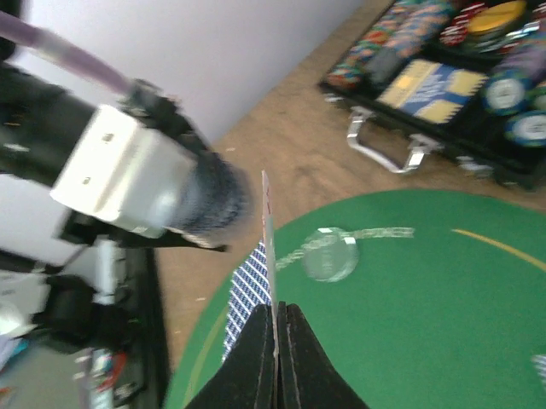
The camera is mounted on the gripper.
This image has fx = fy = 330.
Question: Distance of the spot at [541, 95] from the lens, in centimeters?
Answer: Roughly 27.7 cm from the viewpoint.

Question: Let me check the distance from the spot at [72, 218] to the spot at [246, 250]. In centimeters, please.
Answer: About 28.7 cm apart.

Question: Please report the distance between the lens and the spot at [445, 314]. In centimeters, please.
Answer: Maybe 27.3 cm.

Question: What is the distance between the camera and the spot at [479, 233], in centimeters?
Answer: Depth: 28.5 cm.

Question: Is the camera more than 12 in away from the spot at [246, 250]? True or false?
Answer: true

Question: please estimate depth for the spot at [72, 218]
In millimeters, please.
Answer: Somewhere near 177 mm.

